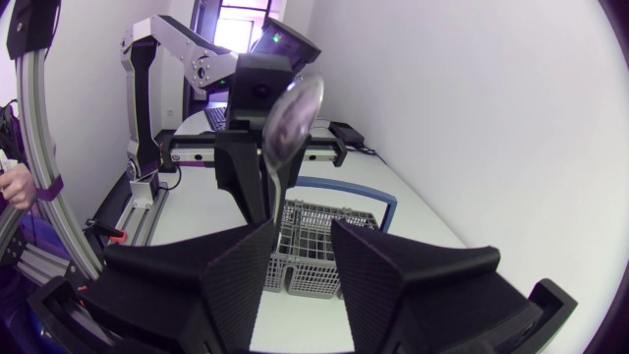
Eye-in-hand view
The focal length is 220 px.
Is the spot at (303, 346) nearer than 200 millimeters to the camera or not?
A. Yes B. No
Answer: B.
Is the spot at (181, 202) nearer than 1000 millimeters to the camera or not?
A. No B. Yes
Answer: B.
Is the spot at (366, 103) nearer than 1900 millimeters to the camera or not?
A. No B. Yes
Answer: B.
Is the spot at (314, 265) nearer than 130 millimeters to the camera or not?
A. Yes B. No
Answer: B.
Is the spot at (291, 19) nearer than 3500 millimeters to the camera or not?
A. Yes B. No
Answer: A.
